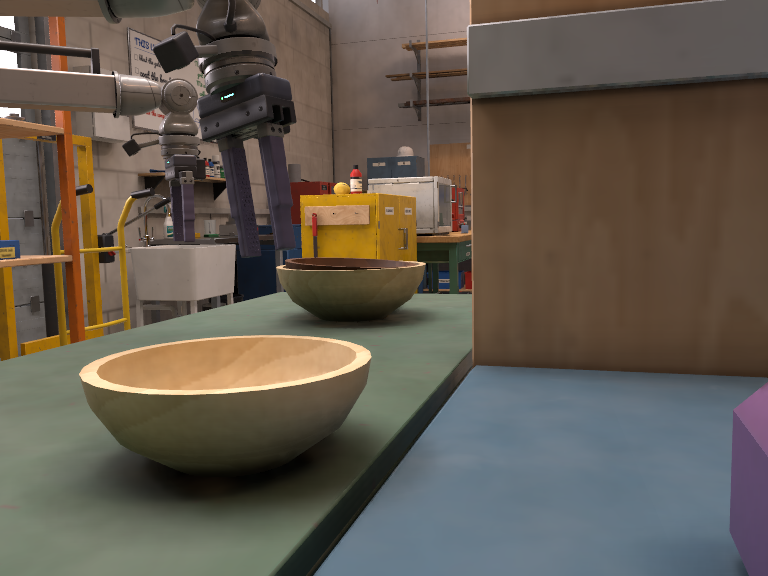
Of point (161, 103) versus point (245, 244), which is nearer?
point (245, 244)

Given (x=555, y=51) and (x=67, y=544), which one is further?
(x=555, y=51)

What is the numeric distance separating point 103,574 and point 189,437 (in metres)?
0.06

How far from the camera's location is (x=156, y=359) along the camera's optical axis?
36.1 cm

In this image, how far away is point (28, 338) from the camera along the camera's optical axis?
4.23 metres

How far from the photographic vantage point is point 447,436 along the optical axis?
35.1 centimetres

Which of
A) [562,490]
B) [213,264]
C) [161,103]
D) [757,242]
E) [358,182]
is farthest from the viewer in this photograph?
[213,264]

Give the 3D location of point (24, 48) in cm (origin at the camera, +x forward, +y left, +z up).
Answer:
(107.1, 56.6, 37.7)

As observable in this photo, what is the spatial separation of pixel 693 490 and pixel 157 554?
0.682 feet

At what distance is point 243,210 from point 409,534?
42.5 cm

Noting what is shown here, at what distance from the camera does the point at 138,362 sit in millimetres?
351

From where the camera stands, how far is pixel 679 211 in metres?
0.47

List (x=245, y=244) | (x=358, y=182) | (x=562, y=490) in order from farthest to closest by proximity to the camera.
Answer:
1. (x=358, y=182)
2. (x=245, y=244)
3. (x=562, y=490)

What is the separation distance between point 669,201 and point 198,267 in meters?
4.11

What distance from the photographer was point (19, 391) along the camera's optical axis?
18.38 inches

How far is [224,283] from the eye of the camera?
4673 millimetres

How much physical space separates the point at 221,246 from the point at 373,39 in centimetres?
513.8

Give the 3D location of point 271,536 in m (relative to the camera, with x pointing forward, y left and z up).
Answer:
(0.244, 0.040, -0.089)

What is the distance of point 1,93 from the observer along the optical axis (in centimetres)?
104.3

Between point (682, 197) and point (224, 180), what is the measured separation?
5775mm

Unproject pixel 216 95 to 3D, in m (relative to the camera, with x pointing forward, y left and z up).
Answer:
(0.601, 0.148, 0.170)

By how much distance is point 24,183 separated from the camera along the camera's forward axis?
4.19 metres

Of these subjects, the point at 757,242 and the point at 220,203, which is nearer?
the point at 757,242
